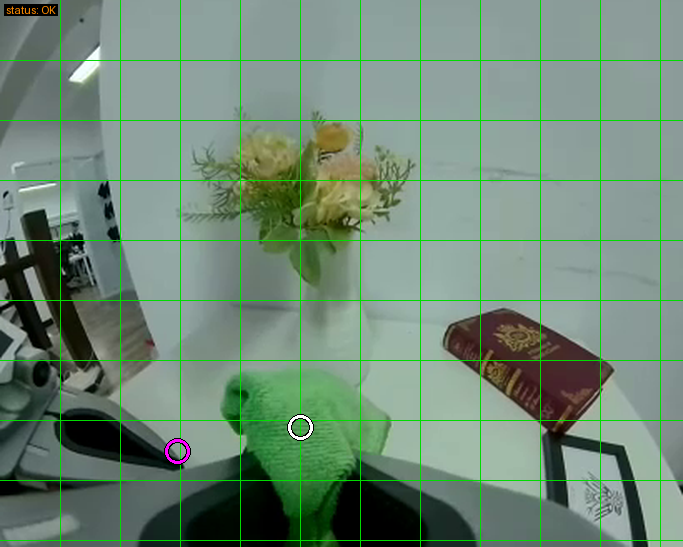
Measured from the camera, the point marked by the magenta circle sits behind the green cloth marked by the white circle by 5.1 inches.
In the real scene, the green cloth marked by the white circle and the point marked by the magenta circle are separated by 10.2 inches, point to point.
